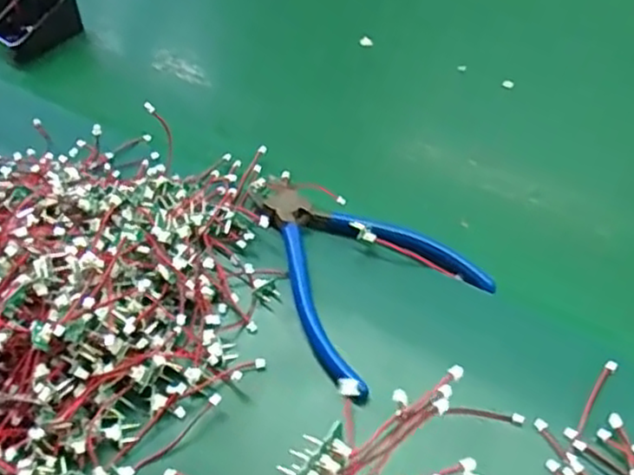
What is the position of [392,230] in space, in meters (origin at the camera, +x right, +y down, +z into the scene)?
(0.042, -0.004, 0.386)

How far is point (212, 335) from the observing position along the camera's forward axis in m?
0.356

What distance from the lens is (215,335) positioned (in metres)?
0.357

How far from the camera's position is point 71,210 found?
37.1cm

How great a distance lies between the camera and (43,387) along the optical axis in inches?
12.84

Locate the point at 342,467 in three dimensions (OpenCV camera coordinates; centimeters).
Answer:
(0.8, 7.4, 22.2)

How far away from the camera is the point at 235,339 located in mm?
361

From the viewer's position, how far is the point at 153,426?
0.332 meters

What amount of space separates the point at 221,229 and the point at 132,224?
5.1 centimetres

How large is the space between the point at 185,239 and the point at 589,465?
9.05 inches

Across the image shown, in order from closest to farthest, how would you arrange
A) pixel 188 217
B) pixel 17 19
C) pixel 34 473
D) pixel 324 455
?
pixel 324 455 < pixel 34 473 < pixel 188 217 < pixel 17 19

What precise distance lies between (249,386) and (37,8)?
38.9 cm

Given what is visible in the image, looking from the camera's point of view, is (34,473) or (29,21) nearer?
(34,473)

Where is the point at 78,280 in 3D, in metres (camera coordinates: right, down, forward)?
(-0.115, 0.021, 0.326)

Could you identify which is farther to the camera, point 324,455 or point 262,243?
point 262,243

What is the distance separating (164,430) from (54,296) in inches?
3.31

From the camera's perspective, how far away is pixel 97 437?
323 mm

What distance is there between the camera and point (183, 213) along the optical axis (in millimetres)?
396

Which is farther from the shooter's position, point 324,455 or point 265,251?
point 265,251

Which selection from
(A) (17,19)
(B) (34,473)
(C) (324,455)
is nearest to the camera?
(C) (324,455)

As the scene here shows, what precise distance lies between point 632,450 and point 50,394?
267mm

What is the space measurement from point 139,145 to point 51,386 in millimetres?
194

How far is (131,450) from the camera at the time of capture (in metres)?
0.325
